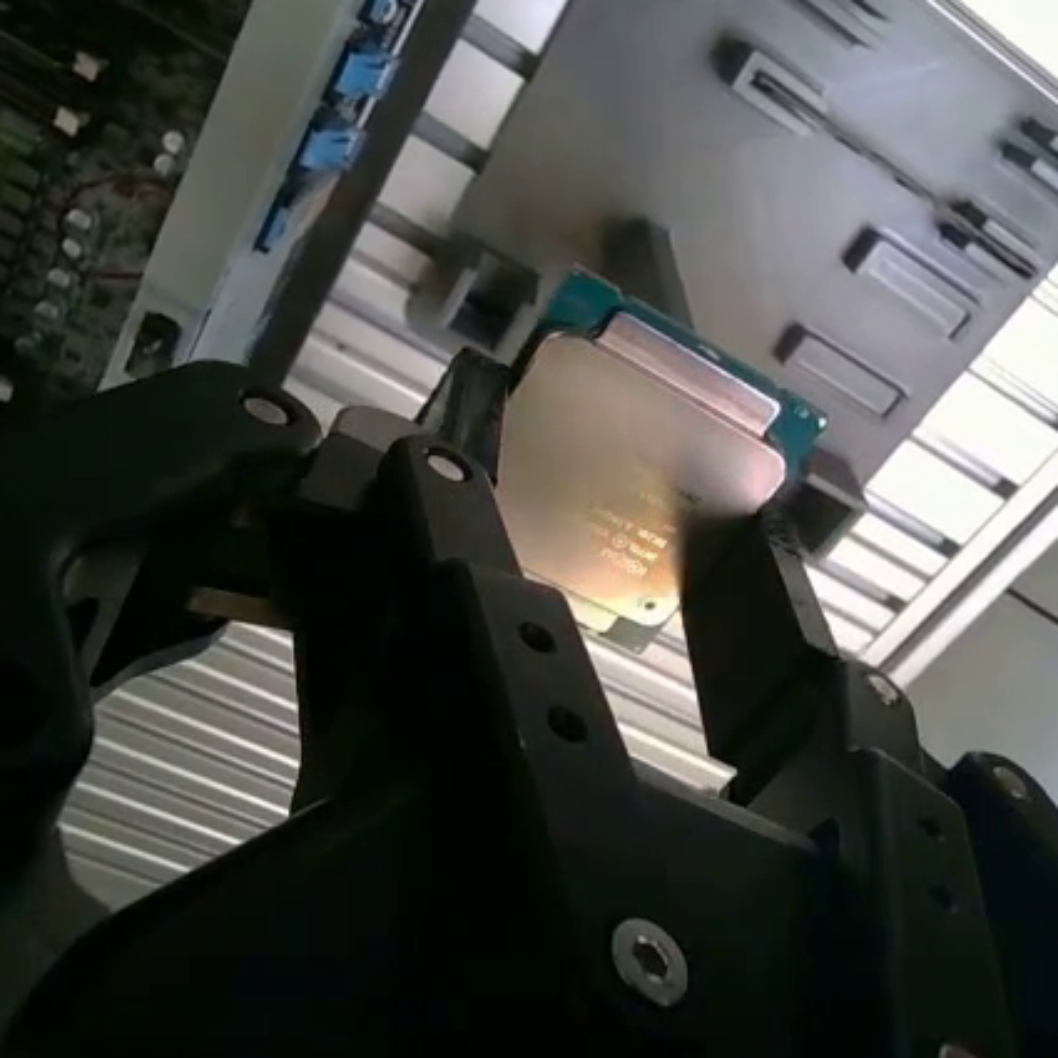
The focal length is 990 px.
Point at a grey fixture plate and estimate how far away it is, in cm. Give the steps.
Location: (628, 125)
Opposite edges: (561, 28), (1017, 304)
Span in the image = √((1017 - 561)² + (304 - 28)²) = 533 px
True span ≈ 21.5 cm
Depth = focal length · true span / span in the image = 990 · 21.5 / 533 = 39.9 cm
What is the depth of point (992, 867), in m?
0.105
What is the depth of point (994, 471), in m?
0.461
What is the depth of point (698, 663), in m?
0.146
